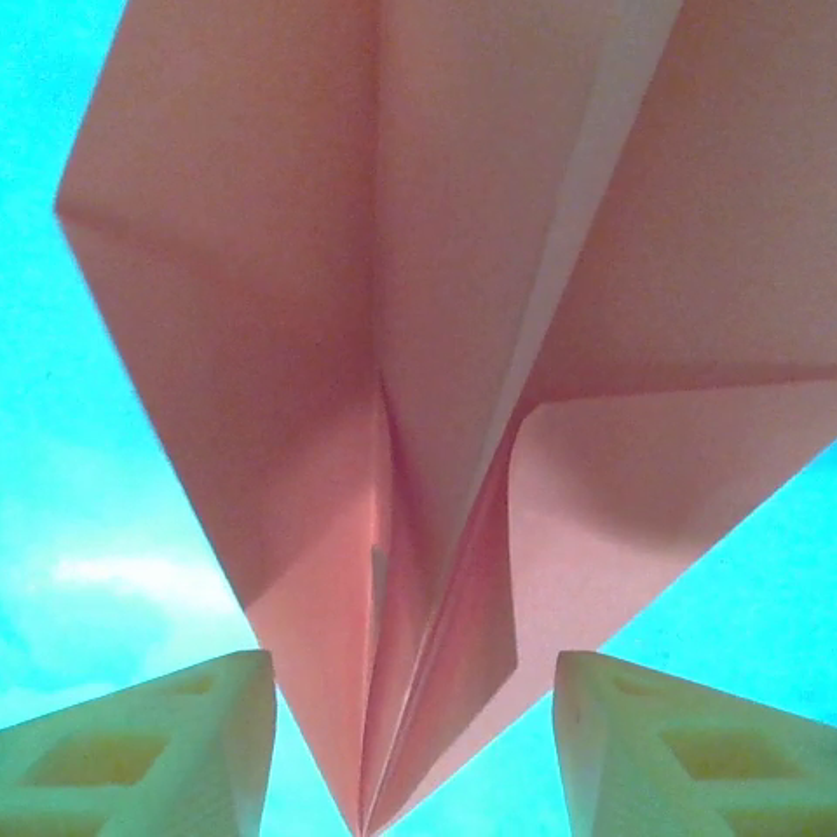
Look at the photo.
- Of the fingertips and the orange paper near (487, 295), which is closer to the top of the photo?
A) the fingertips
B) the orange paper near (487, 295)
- B)
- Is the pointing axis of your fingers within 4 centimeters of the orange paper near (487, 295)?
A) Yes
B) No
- B)
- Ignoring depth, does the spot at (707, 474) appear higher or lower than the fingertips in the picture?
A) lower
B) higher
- B)
